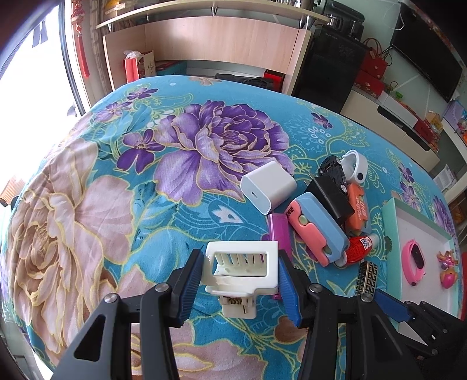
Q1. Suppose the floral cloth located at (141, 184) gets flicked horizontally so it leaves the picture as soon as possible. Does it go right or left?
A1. left

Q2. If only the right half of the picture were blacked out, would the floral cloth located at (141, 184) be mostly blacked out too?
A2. no

